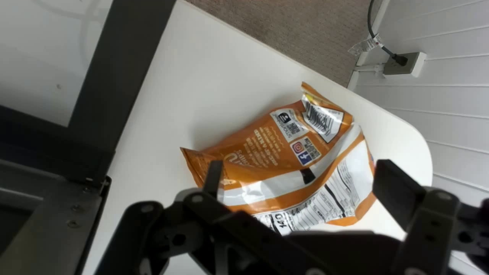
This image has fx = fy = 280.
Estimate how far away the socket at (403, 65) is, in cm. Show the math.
Actual span ≈ 12.8 cm
Edges: (384, 67), (423, 64)
Span in pixels = sqrt((423 - 384)^2 + (67 - 64)^2) = 39 px
Depth = focal length * actual span / span in pixels = 280 * 12.8 / 39 = 91.9 cm
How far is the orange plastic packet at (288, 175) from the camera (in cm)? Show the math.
Actual span ≈ 9.3 cm
Edges: (258, 118), (315, 224)
Span in pixels = sqrt((315 - 258)^2 + (224 - 118)^2) = 120 px
Depth = focal length * actual span / span in pixels = 280 * 9.3 / 120 = 21.7 cm
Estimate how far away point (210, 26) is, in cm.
21.0
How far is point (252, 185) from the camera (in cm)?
20.1
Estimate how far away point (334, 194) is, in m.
0.22
